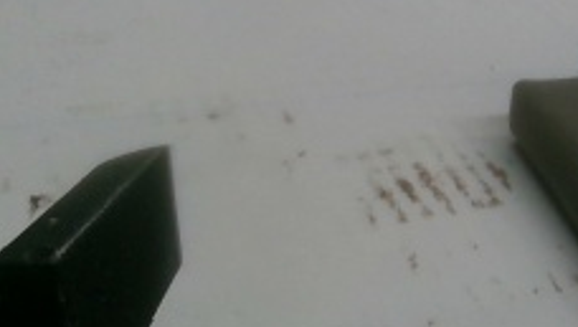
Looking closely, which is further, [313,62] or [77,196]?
[313,62]

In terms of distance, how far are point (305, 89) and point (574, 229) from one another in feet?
0.432

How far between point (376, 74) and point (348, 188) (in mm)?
81

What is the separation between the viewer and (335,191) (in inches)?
8.49

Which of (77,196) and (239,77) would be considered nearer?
(77,196)

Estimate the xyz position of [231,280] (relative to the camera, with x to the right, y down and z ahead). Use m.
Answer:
(-0.018, 0.038, 0.183)

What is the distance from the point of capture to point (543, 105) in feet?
0.738

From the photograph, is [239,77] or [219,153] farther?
[239,77]

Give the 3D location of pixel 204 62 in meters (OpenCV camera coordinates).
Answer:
(-0.039, -0.048, 0.264)

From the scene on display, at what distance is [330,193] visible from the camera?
0.704ft

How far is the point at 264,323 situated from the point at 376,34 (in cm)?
18.4

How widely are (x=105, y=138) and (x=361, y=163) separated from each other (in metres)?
0.103

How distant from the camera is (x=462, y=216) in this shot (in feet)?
0.700

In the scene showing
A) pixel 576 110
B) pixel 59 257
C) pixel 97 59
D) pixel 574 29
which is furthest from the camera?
pixel 574 29

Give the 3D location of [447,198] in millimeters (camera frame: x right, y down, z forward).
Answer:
(64, 14, 219)

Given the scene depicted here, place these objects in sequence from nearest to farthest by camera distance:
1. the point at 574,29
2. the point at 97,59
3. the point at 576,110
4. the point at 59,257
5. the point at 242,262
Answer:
1. the point at 59,257
2. the point at 242,262
3. the point at 576,110
4. the point at 97,59
5. the point at 574,29

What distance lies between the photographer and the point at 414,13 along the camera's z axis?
1.058ft

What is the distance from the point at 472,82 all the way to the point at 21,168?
21.1 centimetres

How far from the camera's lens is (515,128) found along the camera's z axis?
0.237 m

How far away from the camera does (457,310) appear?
18.3 cm

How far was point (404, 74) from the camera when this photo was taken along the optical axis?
0.907ft

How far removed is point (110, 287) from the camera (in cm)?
7.8

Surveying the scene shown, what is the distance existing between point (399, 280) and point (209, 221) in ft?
0.229
